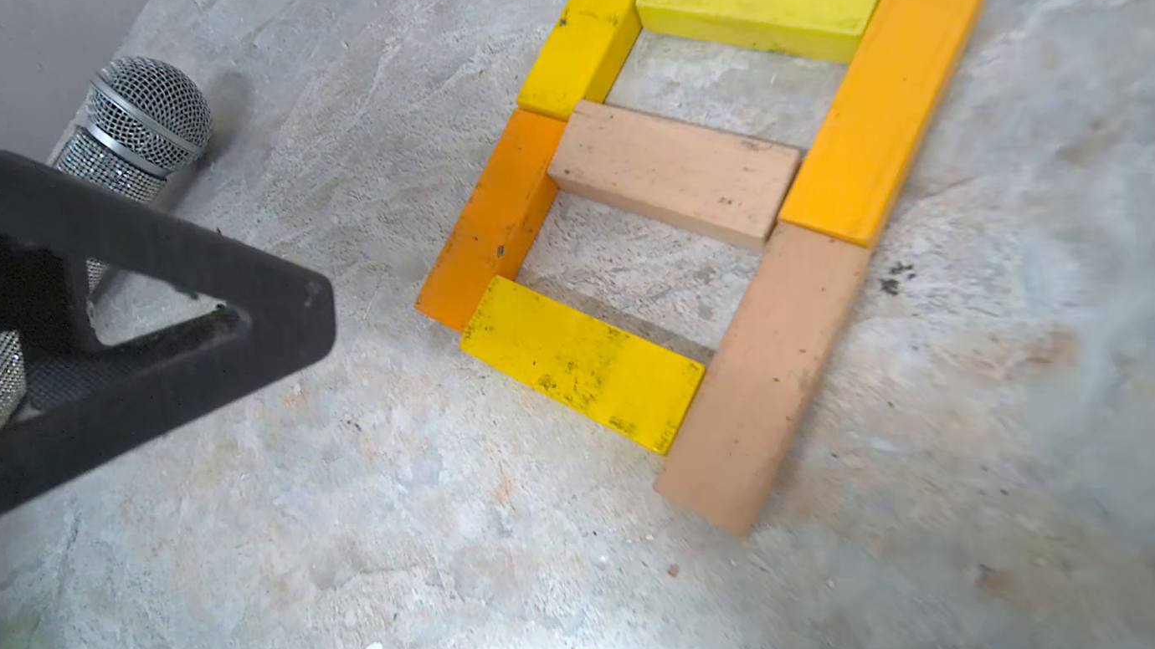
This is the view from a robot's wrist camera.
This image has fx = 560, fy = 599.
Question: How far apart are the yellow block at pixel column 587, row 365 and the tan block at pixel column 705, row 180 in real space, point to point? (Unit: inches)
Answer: 2.9

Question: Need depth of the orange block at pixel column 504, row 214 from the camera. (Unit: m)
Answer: 0.228

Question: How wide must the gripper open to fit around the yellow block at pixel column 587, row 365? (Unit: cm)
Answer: 3.0

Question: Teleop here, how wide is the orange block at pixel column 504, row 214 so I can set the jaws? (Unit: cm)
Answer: 3.2

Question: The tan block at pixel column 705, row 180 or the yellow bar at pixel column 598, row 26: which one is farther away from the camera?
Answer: yellow bar

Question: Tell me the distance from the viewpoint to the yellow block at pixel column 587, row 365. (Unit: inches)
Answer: 7.8

